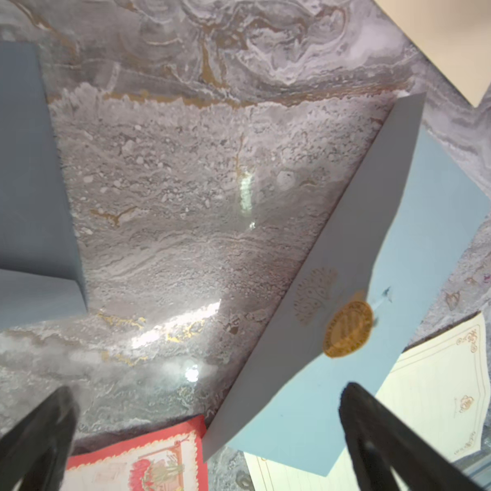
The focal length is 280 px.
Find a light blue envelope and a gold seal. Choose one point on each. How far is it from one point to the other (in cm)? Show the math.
Light blue envelope: at (407, 217), depth ≈ 17.5 cm
Gold seal: at (350, 326), depth ≈ 10.7 cm
Gap across the image ≈ 8.5 cm
Depth gap = 17.5 - 10.7 = 6.8 cm
Straight-line distance = √(gap across the image² + depth gap²) = √(8.5² + 6.8²) = 10.9 cm
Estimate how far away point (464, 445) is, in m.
0.25
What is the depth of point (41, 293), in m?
0.13
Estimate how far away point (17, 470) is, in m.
0.07
